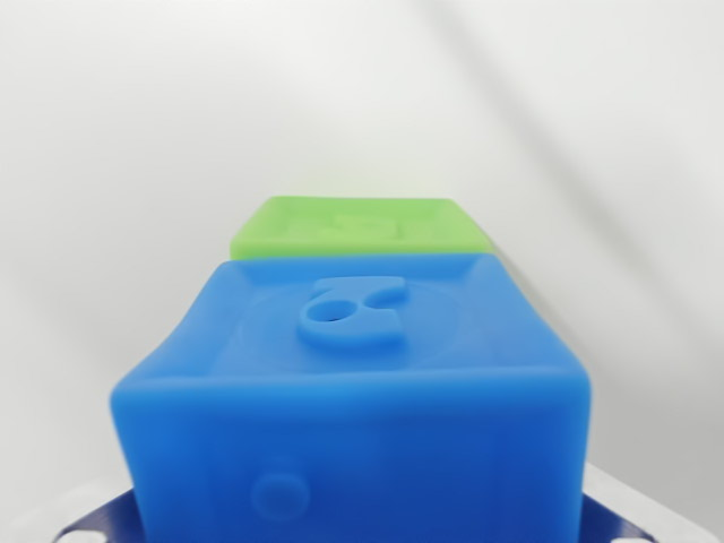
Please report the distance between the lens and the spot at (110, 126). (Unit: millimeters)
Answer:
160 millimetres
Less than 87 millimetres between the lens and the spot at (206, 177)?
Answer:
no
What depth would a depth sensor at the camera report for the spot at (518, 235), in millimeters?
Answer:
169 millimetres
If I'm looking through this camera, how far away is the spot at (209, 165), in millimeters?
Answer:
163 millimetres
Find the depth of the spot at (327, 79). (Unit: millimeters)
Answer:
156 millimetres
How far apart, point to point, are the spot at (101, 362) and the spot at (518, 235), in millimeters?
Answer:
134 millimetres
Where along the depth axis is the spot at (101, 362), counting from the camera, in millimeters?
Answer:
180 millimetres
